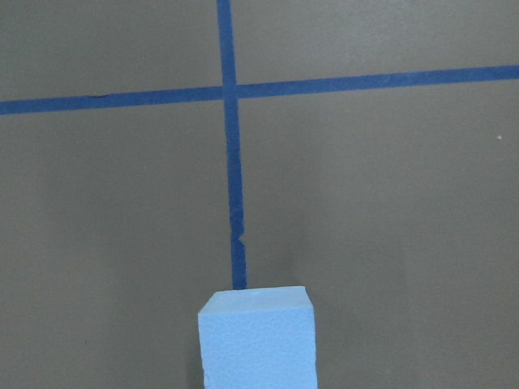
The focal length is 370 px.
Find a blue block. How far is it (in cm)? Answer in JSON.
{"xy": [256, 332], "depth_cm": 18.5}
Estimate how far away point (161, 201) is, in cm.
26.3
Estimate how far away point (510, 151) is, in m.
0.251
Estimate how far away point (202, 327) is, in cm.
18.7
